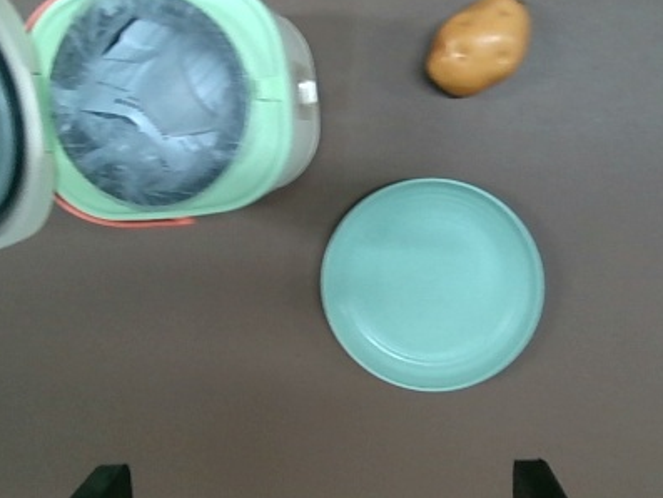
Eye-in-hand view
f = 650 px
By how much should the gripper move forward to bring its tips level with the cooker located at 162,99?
10.9 inches.

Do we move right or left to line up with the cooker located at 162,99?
Left.

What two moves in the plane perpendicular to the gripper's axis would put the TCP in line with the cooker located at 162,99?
5.0 inches to the left, 4.2 inches up.

